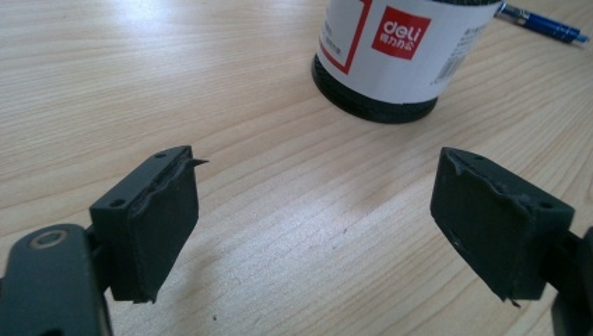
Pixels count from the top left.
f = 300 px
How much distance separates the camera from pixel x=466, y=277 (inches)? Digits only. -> 5.0
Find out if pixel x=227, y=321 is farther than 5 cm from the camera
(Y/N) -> Y
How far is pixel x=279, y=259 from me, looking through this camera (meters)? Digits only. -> 0.122
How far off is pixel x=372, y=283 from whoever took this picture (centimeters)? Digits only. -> 12.1
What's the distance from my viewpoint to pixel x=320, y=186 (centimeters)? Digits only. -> 14.5
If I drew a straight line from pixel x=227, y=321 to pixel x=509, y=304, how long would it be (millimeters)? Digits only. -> 113
